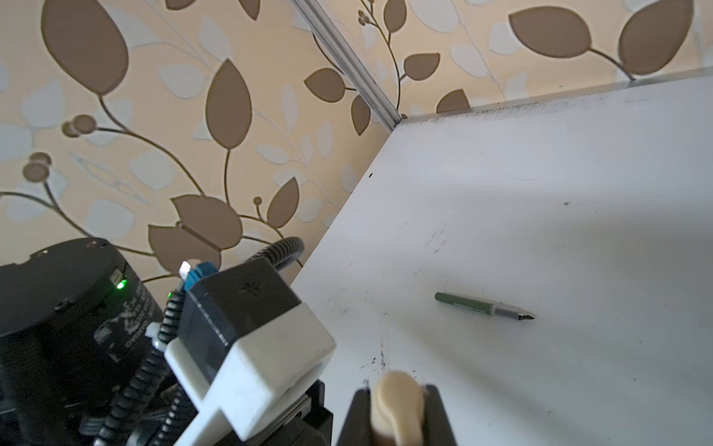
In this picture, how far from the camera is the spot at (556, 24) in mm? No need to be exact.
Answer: 412
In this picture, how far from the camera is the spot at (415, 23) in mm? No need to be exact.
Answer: 564
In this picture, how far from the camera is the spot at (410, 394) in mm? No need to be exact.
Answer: 79
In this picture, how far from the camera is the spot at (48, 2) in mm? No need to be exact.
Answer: 521
